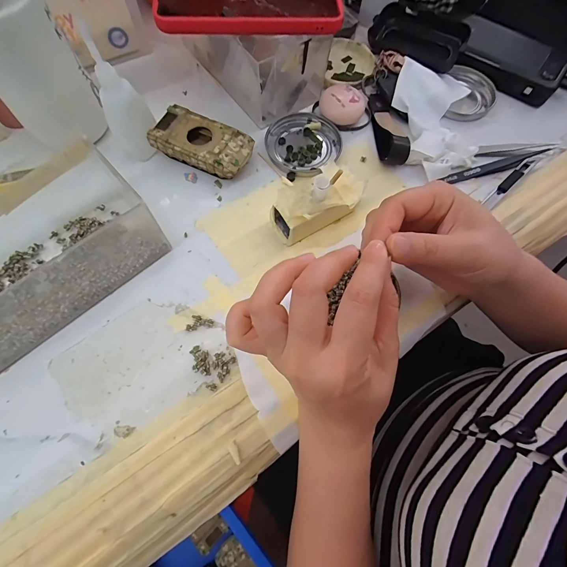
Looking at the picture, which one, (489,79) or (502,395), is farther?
(489,79)

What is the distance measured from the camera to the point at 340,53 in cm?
37.3

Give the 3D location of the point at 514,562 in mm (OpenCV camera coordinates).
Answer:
(111, 134, 142)

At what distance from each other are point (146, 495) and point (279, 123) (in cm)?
35.2

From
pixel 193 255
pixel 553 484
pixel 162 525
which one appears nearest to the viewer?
pixel 553 484

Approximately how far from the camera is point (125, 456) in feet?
0.69

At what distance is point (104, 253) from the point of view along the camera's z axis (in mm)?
259

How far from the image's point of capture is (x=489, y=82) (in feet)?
1.16

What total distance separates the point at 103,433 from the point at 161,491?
6.1 cm

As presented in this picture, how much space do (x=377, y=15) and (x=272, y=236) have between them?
32.7 centimetres

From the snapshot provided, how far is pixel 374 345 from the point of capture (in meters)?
0.17

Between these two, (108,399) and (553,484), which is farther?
(108,399)

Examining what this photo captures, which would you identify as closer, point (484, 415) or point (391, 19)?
point (484, 415)

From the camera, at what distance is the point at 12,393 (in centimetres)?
22.5

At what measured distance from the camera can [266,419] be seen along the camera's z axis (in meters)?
0.22

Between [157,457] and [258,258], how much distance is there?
0.17 metres

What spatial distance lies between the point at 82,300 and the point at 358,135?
0.31m

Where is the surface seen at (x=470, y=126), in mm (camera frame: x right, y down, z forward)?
(215, -181, 340)

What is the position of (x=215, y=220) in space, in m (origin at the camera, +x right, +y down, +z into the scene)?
(-0.065, -0.060, 0.282)

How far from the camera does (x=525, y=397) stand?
20.2 cm

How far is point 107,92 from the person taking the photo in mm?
250

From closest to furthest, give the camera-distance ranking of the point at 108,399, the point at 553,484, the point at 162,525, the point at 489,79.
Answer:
the point at 553,484
the point at 162,525
the point at 108,399
the point at 489,79

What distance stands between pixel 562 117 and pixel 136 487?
1.868 ft
